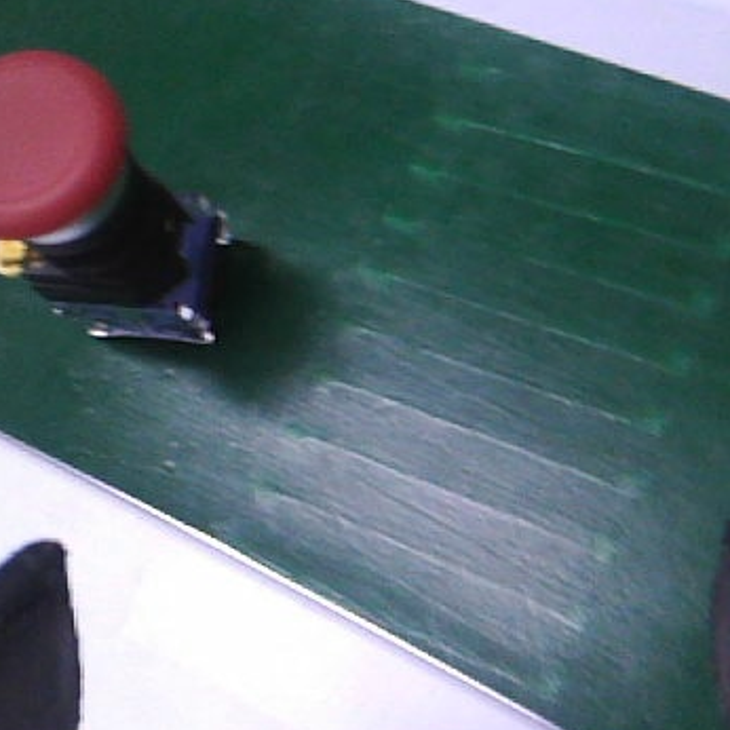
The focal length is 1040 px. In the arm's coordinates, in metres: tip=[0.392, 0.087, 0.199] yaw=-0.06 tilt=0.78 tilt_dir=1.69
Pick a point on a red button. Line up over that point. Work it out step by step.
Red button: pixel (26, 136)
Spot straight below the gripper: (505, 689)
Gap right in the image ≈ -0.071 m
Gap up in the image ≈ 0.089 m
Image right, in the arm's axes = (cos(yaw), sin(yaw)) = (cos(-0.06), sin(-0.06)) = (0.998, -0.060)
Image up, in the arm's axes = (-sin(yaw), cos(yaw)) = (0.060, 0.998)
Move = gap right × image right + gap up × image up = -0.071 × (0.998, -0.060) + 0.089 × (0.060, 0.998) = (-0.066, 0.093) m
Goal = tip + move = (0.392, 0.087) + (-0.066, 0.093) = (0.326, 0.180) m
Length of the move = √((-0.066)² + 0.093²) = 0.114 m
Lined up before the move (within 0.02 m)? 0.114 ≥ 0.02, so no
